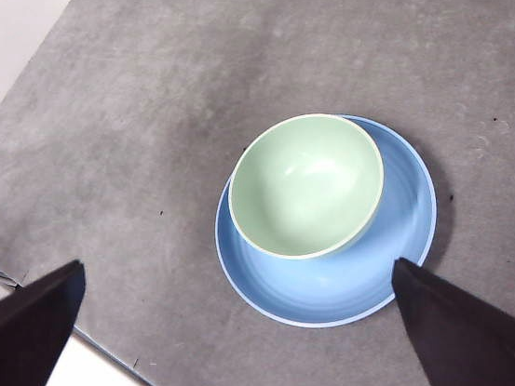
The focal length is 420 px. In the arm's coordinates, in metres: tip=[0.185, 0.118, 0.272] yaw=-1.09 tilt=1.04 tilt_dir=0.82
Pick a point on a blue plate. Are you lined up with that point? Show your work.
Blue plate: at (333, 276)
Going straight down, the gripper lands at: (404, 380)
Error right in the picture ≈ -0.041 m
Error up in the picture ≈ 0.081 m
Picture right, in the arm's axes = (cos(yaw), sin(yaw)) = (cos(-1.09), sin(-1.09)) = (0.462, -0.887)
Picture up, in the arm's axes = (-sin(yaw), cos(yaw)) = (0.887, 0.462)
Move = error right × picture right + error up × picture up = -0.041 × (0.462, -0.887) + 0.081 × (0.887, 0.462) = (0.053, 0.074) m
New position = tip + move = (0.185, 0.118) + (0.053, 0.074) = (0.238, 0.192) m
Length of the move = √(0.053² + 0.074²) = 0.091 m
Lined up (within 0.02 m)? 0.091 ≥ 0.02, so no
